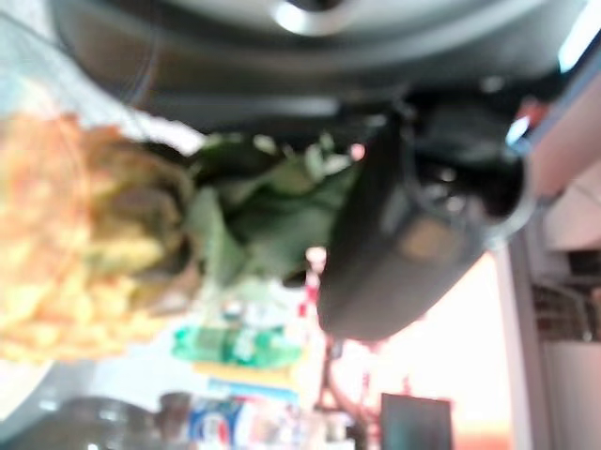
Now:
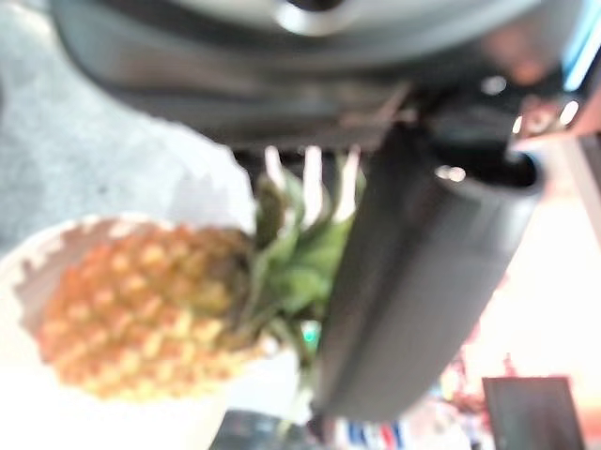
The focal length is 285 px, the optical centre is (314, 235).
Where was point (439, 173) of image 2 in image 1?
on the gripper
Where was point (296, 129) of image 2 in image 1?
on the gripper
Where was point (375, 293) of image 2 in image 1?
on the gripper
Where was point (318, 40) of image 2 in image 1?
on the gripper
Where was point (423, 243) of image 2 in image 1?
on the gripper
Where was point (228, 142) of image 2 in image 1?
on the gripper
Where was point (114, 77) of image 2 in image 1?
on the gripper
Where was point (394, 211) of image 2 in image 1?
on the gripper
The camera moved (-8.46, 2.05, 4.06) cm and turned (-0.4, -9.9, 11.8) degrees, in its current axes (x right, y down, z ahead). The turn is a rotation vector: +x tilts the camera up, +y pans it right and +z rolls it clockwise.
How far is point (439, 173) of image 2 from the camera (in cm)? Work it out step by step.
In image 1: it moves with the camera, so can't triangulate
Estimated depth ≈ 4.3 cm
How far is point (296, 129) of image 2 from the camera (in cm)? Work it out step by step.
In image 1: it moves with the camera, so can't triangulate
Estimated depth ≈ 6.0 cm
